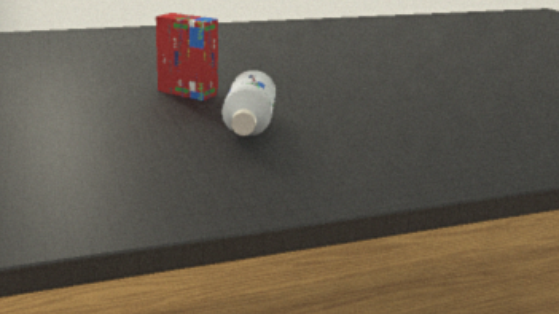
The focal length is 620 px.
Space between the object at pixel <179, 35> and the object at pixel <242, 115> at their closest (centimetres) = 7
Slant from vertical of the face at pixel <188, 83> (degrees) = 0
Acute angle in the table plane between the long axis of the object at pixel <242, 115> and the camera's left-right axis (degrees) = 87
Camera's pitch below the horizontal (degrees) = 23
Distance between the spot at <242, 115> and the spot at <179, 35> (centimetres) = 24
